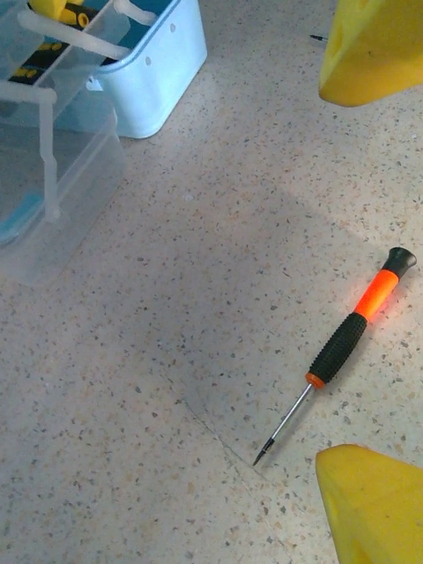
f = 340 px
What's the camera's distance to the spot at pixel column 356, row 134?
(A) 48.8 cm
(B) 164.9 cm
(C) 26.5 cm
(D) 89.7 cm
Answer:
C
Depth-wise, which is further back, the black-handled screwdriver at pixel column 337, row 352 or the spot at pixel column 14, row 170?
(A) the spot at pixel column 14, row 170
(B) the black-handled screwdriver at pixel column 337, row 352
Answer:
A
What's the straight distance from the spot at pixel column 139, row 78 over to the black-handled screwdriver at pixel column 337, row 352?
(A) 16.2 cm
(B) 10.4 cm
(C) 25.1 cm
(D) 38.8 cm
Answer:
C
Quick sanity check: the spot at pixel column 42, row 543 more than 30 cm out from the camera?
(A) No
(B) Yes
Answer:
A
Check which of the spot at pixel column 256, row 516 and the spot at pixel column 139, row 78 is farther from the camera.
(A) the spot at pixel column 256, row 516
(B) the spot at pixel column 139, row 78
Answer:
B
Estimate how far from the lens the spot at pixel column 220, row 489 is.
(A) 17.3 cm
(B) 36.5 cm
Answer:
A
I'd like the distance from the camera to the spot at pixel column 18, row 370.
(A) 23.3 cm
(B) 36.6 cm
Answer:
A
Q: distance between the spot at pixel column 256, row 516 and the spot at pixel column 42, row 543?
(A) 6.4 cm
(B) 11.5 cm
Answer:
B
